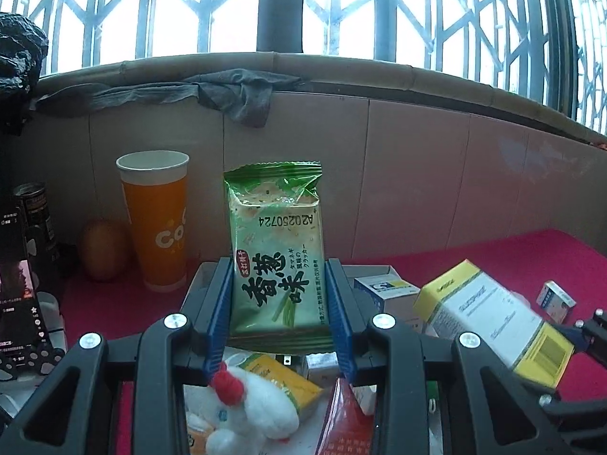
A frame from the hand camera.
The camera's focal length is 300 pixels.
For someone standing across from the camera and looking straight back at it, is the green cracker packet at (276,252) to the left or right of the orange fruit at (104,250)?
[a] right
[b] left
[b]
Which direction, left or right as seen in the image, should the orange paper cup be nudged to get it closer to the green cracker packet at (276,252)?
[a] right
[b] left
[a]
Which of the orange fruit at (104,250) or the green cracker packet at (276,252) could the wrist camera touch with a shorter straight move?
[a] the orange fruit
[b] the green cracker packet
[b]
